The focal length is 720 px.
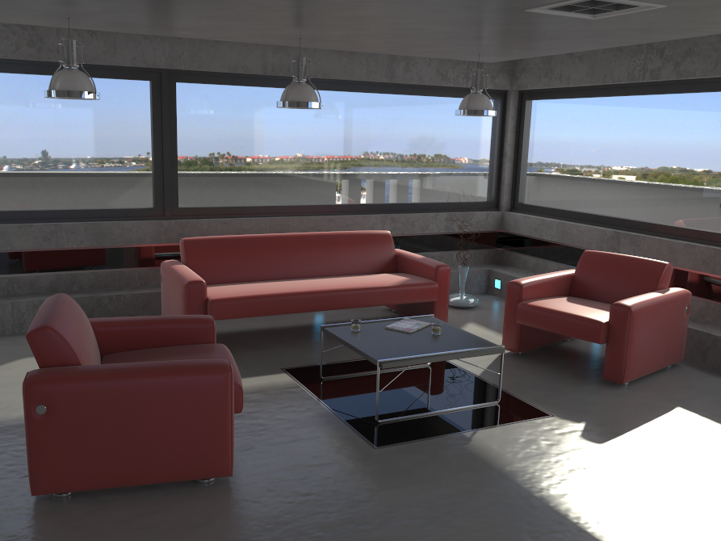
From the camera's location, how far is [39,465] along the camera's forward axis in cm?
353

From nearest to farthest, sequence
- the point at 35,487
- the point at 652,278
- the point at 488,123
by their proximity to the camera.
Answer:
the point at 35,487
the point at 652,278
the point at 488,123

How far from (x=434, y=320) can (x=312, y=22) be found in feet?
8.06

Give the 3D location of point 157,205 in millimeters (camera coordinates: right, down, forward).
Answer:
(-2082, -665, 7284)

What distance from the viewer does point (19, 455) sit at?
4093mm

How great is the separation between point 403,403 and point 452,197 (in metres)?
4.34

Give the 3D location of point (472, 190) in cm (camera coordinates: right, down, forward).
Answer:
(141, -101, 908)

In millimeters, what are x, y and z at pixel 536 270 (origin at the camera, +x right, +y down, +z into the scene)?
(2110, 6, 8652)

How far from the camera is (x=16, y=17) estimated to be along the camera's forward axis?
16.9 feet

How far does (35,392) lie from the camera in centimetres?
346

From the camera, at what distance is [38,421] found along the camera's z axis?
3.49m

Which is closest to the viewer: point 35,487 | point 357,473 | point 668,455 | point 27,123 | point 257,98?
point 35,487

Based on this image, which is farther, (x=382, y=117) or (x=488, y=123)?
(x=488, y=123)

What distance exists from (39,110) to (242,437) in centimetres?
409

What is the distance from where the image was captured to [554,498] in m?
3.83

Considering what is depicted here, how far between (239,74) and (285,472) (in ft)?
15.5

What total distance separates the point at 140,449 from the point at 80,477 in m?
0.32

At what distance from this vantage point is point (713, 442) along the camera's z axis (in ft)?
15.3

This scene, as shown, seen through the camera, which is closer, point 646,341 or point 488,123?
point 646,341

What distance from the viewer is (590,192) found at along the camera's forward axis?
8.07 meters

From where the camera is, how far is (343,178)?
8235mm

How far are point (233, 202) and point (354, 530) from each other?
4892mm
